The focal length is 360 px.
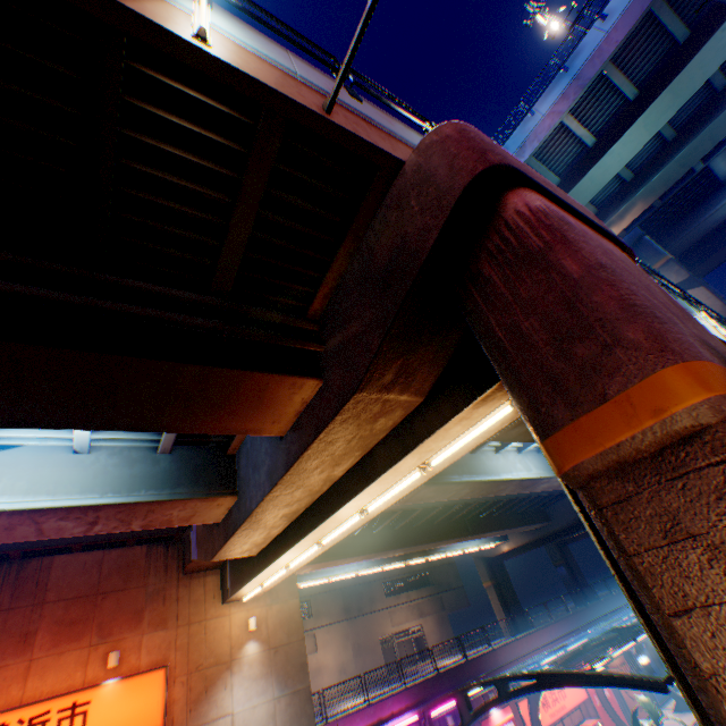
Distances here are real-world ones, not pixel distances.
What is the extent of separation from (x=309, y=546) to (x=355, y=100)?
1077 centimetres

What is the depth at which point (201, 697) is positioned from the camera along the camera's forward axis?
1266 centimetres

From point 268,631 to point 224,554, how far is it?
20.4 feet

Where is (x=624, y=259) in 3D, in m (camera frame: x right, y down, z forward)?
(3.73, -1.48, 5.18)

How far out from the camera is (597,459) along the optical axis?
127 inches

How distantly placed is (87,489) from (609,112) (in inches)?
1215

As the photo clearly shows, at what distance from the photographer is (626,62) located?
1995cm

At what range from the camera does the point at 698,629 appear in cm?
261

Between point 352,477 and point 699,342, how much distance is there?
6.30 m

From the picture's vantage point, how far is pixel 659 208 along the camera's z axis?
31172 mm

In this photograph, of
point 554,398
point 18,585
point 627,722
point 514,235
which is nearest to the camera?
point 554,398

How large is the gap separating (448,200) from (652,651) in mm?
44650

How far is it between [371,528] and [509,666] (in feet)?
33.3

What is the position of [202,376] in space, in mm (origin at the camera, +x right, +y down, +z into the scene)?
(-2537, 206, 5738)

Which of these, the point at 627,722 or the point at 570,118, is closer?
the point at 570,118

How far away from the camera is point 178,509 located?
9719 mm

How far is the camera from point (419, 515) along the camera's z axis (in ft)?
83.0

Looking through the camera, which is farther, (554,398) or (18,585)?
(18,585)

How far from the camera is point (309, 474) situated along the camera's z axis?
785 cm

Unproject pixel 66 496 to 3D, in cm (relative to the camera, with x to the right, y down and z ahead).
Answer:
(-659, 296, 807)

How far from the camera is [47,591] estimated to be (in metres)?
12.4

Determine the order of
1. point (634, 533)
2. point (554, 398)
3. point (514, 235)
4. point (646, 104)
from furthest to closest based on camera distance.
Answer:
point (646, 104) > point (514, 235) > point (554, 398) > point (634, 533)
